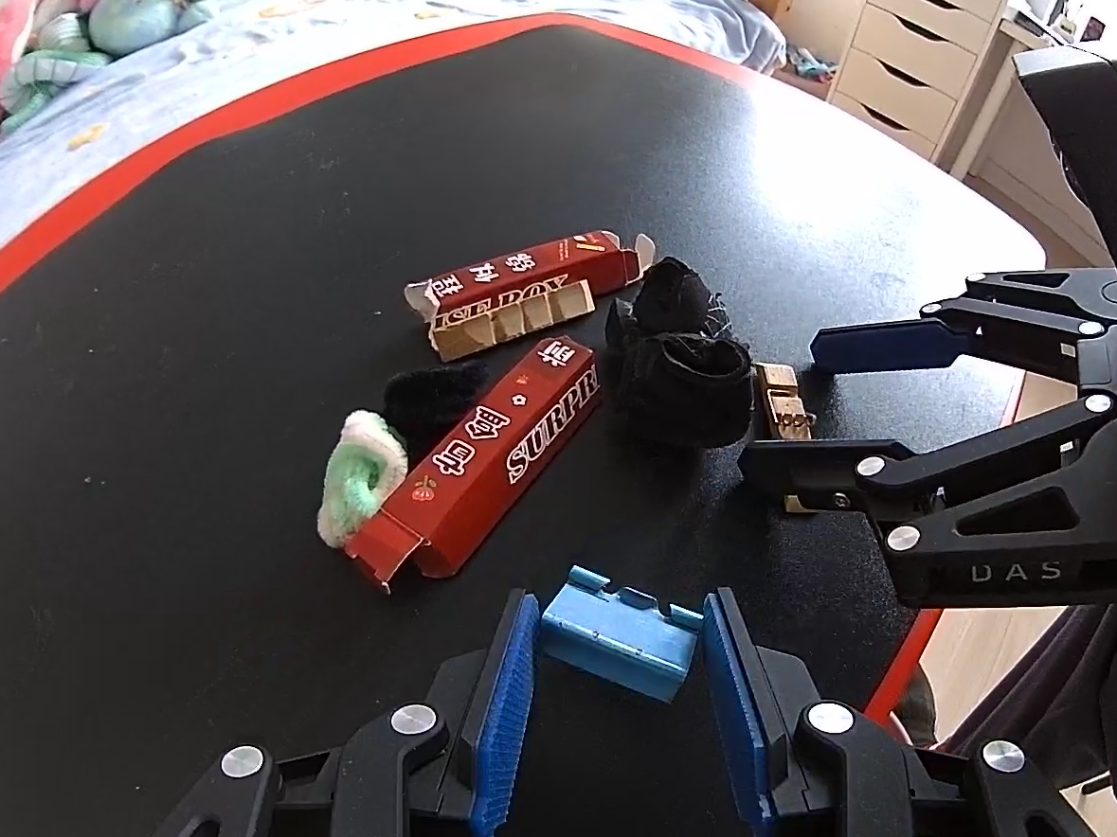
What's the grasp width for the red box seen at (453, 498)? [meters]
0.026 m

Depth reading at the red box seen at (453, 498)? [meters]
0.146 m

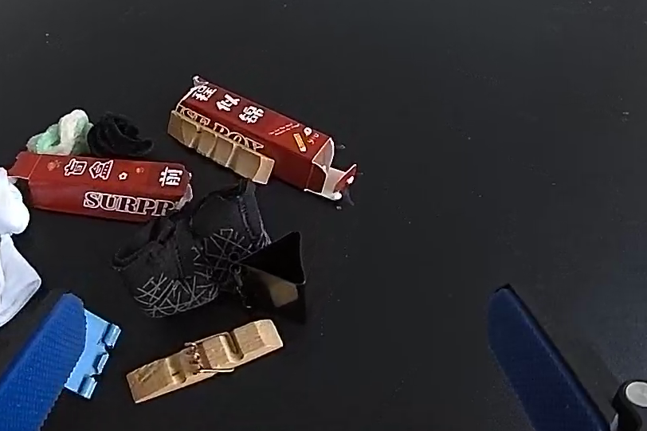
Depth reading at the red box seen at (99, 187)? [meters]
0.205 m

